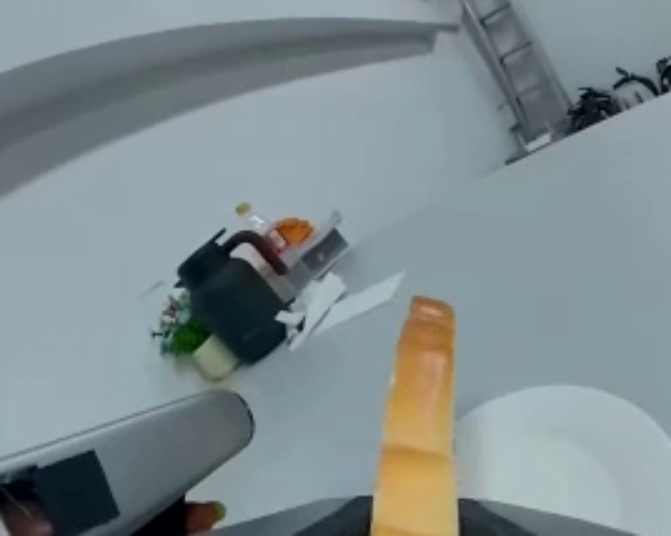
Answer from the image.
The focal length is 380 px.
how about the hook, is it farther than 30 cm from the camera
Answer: Not found.
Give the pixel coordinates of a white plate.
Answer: (592, 469)
